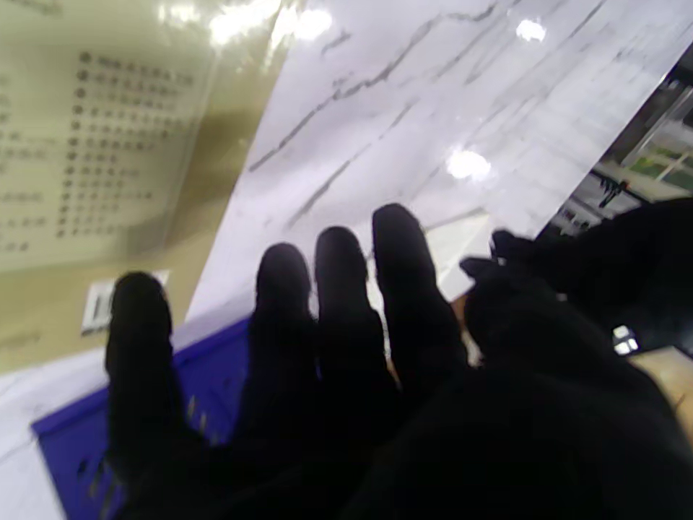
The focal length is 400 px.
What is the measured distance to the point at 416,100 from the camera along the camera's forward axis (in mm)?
232

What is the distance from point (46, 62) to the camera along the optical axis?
0.087 meters

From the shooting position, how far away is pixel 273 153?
16.8 centimetres

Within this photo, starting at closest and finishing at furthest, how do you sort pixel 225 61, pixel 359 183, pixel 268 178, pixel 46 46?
pixel 46 46
pixel 225 61
pixel 268 178
pixel 359 183

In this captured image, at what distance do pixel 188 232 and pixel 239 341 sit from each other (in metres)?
0.094

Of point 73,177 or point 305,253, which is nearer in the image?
point 73,177

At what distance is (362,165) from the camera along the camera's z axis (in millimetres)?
232

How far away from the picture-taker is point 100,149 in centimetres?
10.9

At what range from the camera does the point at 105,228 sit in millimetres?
125

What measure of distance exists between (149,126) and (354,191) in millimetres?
143

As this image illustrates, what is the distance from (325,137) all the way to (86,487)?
0.190 m

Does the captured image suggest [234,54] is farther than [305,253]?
No

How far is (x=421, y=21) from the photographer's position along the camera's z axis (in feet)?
0.628

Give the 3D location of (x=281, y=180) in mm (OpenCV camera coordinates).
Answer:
(-31, -38, 184)

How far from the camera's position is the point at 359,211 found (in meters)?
0.265

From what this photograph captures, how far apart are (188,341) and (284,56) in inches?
5.84

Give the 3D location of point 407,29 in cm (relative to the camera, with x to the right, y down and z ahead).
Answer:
(2.8, -10.8, 18.7)
